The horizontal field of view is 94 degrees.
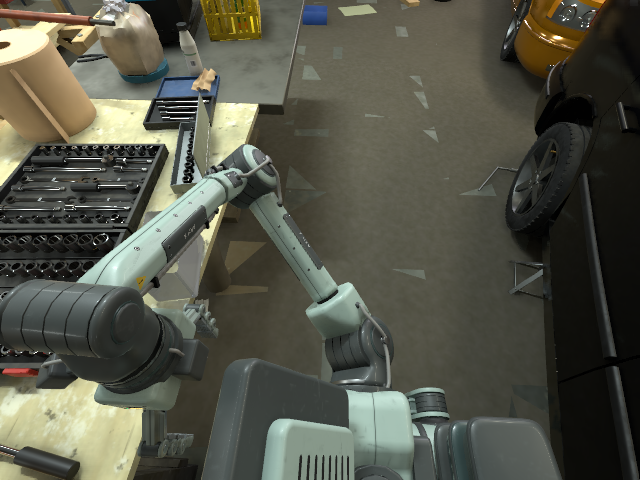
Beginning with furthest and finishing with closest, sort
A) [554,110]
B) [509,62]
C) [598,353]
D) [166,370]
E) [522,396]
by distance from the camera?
1. [509,62]
2. [554,110]
3. [522,396]
4. [598,353]
5. [166,370]

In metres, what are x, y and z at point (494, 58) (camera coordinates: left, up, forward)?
(-1.900, 1.977, 3.240)

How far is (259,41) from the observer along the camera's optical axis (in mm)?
1535

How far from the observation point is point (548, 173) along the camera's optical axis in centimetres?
155.9

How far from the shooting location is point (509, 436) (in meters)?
0.522

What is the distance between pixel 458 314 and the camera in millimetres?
1595

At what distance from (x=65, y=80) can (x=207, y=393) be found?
1345mm

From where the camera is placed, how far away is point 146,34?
1.216 meters

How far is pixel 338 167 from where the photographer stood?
7.353 feet

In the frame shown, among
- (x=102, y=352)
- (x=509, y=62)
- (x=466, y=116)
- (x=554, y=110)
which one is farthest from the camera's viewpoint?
(x=509, y=62)

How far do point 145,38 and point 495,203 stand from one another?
2168 mm

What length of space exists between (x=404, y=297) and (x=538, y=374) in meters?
0.702

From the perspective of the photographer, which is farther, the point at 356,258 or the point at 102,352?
the point at 356,258

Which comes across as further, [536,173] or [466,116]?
[466,116]

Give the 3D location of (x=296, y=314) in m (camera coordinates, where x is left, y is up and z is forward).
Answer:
(0.125, -0.398, 1.589)

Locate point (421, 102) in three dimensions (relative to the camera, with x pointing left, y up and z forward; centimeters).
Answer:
(-93.6, 126.9, 274.5)

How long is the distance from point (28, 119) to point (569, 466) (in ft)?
6.632

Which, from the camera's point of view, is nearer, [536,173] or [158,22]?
[158,22]

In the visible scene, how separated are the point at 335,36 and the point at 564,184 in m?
3.166

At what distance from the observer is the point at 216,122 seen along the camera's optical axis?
1.138m

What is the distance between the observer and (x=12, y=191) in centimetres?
90.3

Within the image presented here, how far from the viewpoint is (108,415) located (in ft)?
1.933

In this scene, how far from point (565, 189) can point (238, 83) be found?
5.242ft
